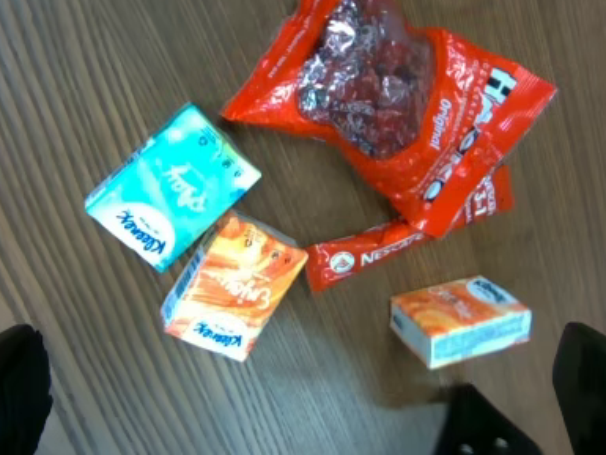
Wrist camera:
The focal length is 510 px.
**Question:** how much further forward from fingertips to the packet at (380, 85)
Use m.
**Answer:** around 0.189 m

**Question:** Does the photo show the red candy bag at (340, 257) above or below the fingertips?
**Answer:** above

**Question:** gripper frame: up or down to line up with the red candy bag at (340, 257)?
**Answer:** down

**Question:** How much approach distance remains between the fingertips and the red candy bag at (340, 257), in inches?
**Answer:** around 7.5 in

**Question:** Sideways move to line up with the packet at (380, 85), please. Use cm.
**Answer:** 4.1 cm to the right

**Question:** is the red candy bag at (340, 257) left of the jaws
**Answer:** no

